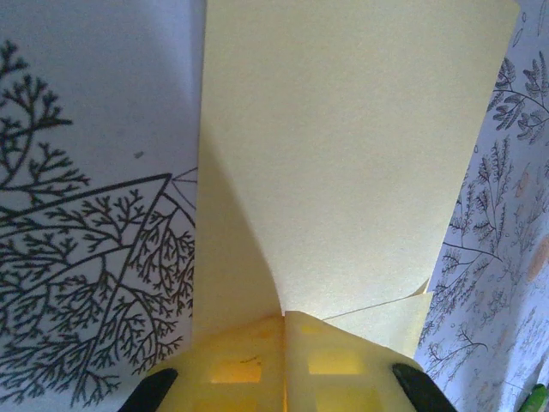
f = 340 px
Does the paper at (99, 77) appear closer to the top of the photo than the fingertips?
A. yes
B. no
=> A
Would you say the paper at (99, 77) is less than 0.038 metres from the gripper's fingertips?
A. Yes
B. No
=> B
